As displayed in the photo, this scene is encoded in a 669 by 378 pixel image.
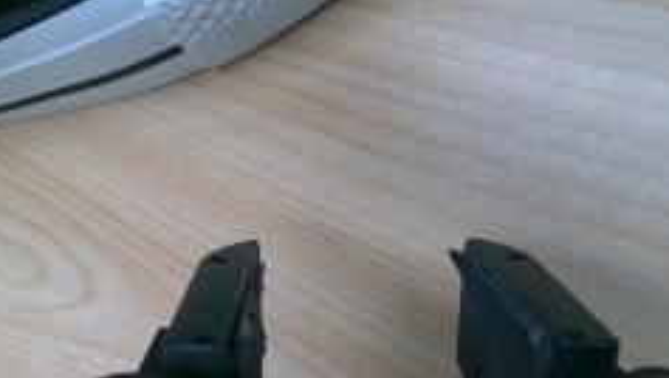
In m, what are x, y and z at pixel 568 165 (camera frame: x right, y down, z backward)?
(0.048, -0.005, -0.127)

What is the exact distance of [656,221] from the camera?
0.122 metres

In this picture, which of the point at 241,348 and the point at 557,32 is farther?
the point at 557,32

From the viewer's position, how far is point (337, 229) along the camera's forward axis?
132mm

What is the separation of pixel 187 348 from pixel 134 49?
8.2 cm

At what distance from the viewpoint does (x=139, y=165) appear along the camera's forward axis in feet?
0.473

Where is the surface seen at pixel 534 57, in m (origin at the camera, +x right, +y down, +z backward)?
(0.042, -0.027, -0.134)

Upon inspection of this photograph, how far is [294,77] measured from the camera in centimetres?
14.3

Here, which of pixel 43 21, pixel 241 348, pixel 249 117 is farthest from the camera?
pixel 249 117

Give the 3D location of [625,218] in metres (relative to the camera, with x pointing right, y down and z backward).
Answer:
(0.057, 0.006, -0.123)

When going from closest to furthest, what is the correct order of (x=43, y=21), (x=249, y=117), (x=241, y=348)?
(x=241, y=348), (x=43, y=21), (x=249, y=117)

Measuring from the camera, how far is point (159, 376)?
0.069 metres

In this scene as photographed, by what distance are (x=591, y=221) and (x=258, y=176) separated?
7.0 cm

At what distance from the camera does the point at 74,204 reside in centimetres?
14.4

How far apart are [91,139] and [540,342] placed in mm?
118

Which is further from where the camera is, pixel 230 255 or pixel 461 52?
pixel 461 52

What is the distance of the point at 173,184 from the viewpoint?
0.141m

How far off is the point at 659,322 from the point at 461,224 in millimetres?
42

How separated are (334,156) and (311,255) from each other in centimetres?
2.2

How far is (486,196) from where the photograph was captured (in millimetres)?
129

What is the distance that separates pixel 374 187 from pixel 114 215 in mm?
61

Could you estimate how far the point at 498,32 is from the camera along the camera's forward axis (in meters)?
0.137
